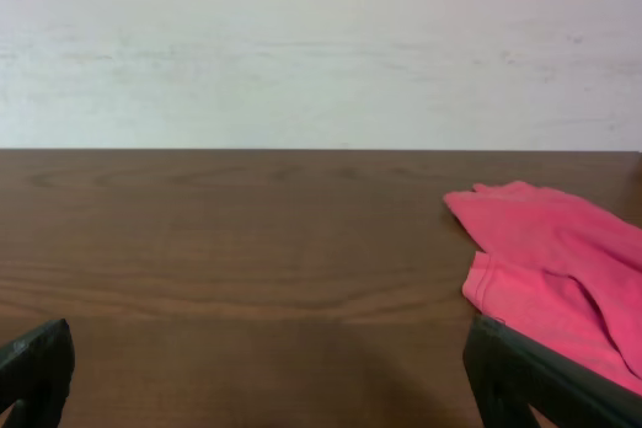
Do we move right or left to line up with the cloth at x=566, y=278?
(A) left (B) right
(B) right
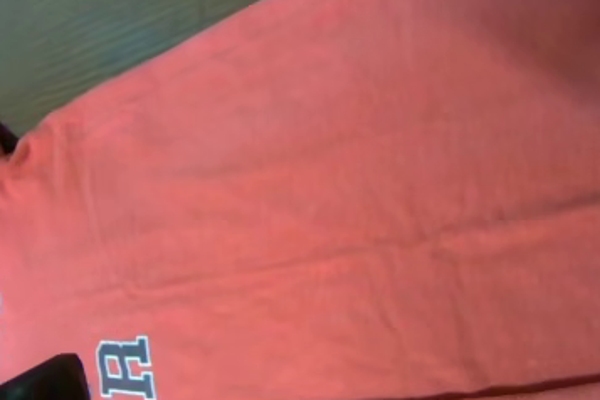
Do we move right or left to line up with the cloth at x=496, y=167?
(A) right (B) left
(A) right
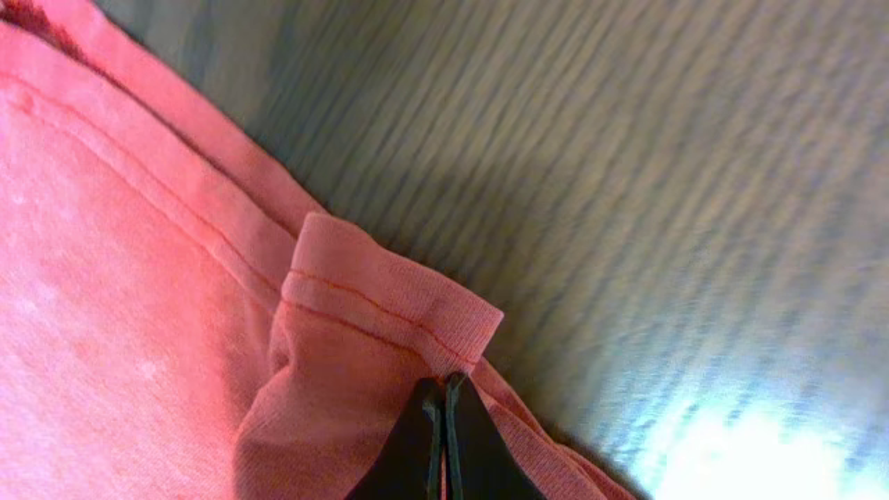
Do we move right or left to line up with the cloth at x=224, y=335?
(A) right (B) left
(B) left
